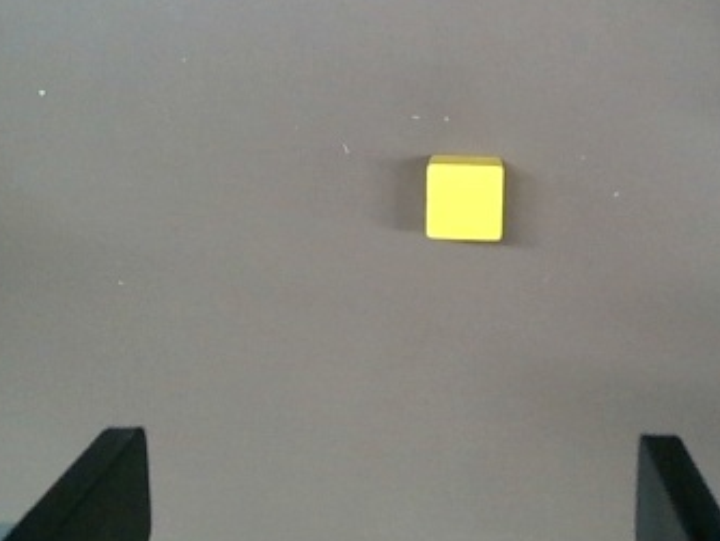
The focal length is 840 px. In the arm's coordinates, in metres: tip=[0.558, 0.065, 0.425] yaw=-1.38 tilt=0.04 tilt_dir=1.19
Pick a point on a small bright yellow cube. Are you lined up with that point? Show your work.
Small bright yellow cube: at (462, 182)
Where the gripper would land: (452, 188)
Gap right in the image: about 0.007 m
Gap up in the image: about 0.004 m
Image right, in the arm's axes = (cos(yaw), sin(yaw)) = (cos(-1.38), sin(-1.38)) = (0.190, -0.982)
Image up, in the arm's axes = (-sin(yaw), cos(yaw)) = (0.982, 0.190)
Move = gap right * image right + gap up * image up = 0.007 * (0.190, -0.982) + 0.004 * (0.982, 0.190) = (0.005, -0.006) m
New position = tip + move = (0.558, 0.065) + (0.005, -0.006) = (0.563, 0.059) m
Length of the move = sqrt(0.005^2 + (-0.006)^2) = 0.008 m
Lined up (within 0.02 m)? 0.008 < 0.02, so yes
